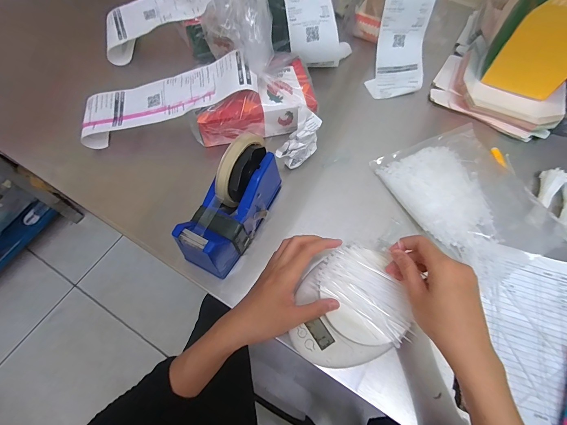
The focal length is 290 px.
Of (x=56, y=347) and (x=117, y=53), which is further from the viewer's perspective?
(x=56, y=347)

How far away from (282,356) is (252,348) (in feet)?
0.356

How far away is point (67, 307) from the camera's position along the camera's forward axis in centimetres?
110.4

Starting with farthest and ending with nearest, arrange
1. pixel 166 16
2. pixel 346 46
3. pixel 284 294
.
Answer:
pixel 346 46 > pixel 166 16 > pixel 284 294

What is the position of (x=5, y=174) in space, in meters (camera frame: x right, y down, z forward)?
(-0.937, -0.128, 0.983)

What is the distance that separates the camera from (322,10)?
0.463m

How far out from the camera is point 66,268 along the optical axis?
1.156 metres

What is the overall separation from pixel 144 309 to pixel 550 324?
1119 mm

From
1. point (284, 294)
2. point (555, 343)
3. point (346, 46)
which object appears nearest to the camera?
point (284, 294)

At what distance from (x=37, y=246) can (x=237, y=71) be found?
1.231 metres

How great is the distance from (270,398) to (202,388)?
31.60 inches

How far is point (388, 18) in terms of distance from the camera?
511mm

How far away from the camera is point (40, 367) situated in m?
1.004

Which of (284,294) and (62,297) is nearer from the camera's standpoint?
(284,294)

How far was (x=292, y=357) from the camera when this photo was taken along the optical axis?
1032 mm

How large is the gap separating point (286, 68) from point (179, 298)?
913 mm

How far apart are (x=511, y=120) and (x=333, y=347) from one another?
0.464 m

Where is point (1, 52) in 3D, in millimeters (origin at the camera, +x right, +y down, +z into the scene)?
(-716, -407, 742)

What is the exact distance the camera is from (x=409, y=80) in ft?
1.678

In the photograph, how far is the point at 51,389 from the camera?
3.223ft

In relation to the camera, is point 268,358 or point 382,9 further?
point 268,358

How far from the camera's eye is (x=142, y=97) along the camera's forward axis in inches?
17.22

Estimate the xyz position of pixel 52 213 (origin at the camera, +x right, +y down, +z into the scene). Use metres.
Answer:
(-0.921, 0.006, 1.165)
